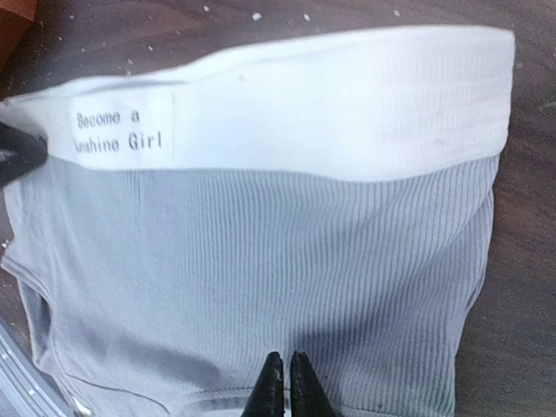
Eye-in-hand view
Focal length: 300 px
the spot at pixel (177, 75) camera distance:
12 centimeters.
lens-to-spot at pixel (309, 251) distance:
10 centimeters.
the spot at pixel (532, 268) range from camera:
8 centimeters.
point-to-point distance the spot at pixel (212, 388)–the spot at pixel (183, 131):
11 centimeters.
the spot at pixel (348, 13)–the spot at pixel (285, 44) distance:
3 centimeters.
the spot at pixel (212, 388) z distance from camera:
11 centimeters.
